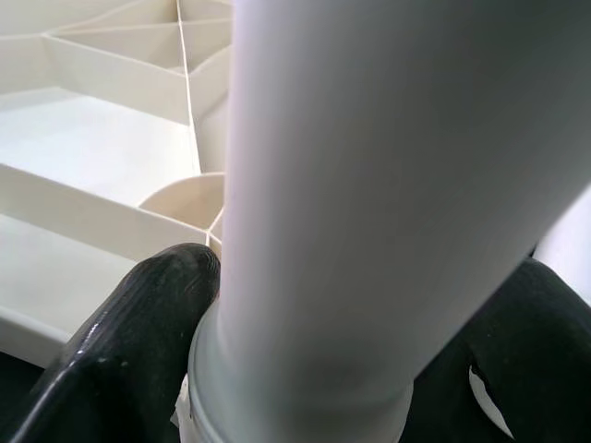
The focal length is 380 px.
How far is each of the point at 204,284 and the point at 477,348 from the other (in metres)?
0.056

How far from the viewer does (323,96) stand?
0.132 feet

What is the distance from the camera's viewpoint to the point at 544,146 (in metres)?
0.043

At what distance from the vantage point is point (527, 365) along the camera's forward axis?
0.066 m

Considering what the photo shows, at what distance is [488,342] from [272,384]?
0.141 ft

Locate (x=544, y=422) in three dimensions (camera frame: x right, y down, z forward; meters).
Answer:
(0.042, 0.035, 0.063)

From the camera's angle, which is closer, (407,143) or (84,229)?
(407,143)

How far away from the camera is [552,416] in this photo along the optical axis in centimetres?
6.2

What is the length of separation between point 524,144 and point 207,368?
0.195 feet

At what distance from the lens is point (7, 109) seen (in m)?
0.223

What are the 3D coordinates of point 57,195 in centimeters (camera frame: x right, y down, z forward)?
(-9.7, -0.9, 15.1)

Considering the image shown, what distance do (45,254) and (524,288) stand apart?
0.530 feet

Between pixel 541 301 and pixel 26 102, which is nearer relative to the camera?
pixel 541 301

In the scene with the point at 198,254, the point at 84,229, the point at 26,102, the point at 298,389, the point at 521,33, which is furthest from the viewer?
the point at 26,102

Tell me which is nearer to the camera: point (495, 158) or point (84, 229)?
point (495, 158)

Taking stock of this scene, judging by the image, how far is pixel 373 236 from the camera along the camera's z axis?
4.7 cm

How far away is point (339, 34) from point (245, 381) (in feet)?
0.173

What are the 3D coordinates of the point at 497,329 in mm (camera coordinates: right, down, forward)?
(38, 22, 71)

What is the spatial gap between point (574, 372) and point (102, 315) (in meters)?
0.078

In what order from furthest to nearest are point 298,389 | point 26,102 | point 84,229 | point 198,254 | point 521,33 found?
point 26,102, point 84,229, point 198,254, point 298,389, point 521,33

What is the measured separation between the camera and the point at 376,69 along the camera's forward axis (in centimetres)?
3.8

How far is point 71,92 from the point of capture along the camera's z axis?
0.252m

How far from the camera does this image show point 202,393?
66 mm
